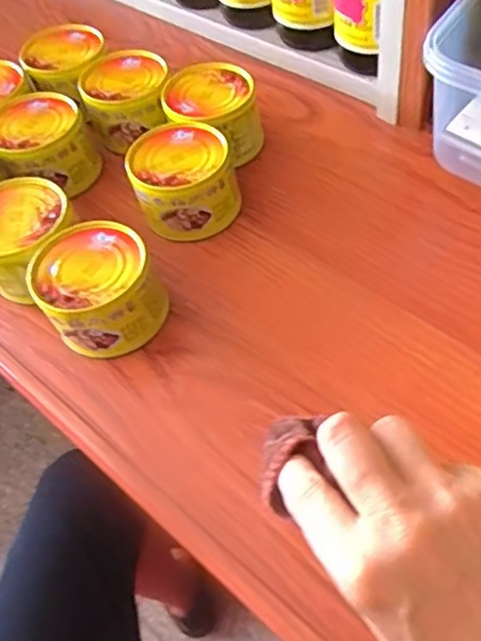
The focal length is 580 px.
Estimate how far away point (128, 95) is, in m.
0.449
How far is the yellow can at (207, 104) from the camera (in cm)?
45.4
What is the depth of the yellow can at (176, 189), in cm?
41.5
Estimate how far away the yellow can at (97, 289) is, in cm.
36.8
